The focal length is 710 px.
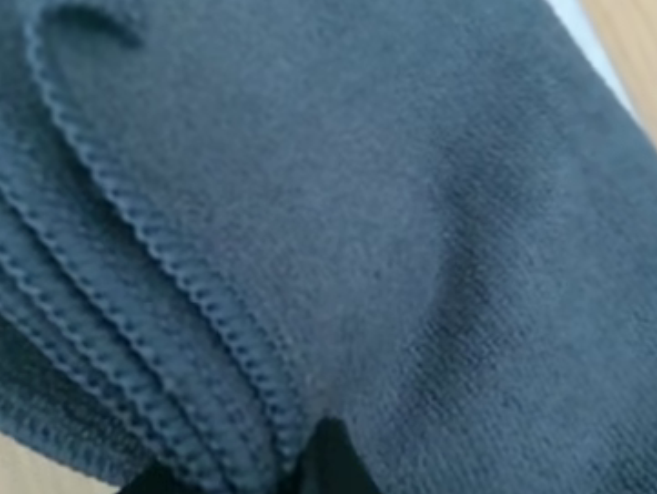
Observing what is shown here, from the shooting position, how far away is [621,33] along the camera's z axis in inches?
8.28

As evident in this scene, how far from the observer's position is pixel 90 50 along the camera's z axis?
0.129m

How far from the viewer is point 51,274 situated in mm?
103

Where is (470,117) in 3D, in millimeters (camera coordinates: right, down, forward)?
(33, -30, 163)

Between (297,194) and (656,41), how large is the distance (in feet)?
0.436

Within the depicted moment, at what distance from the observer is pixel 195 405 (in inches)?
4.03

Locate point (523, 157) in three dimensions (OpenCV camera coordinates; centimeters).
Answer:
(4.5, -2.0, 16.2)

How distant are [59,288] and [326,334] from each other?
0.054 metres

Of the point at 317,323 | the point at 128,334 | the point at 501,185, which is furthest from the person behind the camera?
the point at 501,185

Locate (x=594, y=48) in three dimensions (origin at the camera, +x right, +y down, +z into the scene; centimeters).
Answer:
(7.9, -5.9, 20.9)

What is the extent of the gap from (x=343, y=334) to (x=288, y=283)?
0.053 ft

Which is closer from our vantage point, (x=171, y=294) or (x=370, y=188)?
(x=171, y=294)

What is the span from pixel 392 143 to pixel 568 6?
93 mm

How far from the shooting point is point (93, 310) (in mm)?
103

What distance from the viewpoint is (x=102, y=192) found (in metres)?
0.110

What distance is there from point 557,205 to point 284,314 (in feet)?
0.228

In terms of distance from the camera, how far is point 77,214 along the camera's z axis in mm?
106

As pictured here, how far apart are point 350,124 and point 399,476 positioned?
0.076 meters

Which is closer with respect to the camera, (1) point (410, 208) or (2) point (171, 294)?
(2) point (171, 294)

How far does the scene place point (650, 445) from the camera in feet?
0.497

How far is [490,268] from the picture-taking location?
15.6 cm

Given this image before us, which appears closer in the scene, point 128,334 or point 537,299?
point 128,334

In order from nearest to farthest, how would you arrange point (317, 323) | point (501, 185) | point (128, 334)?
point (128, 334) → point (317, 323) → point (501, 185)
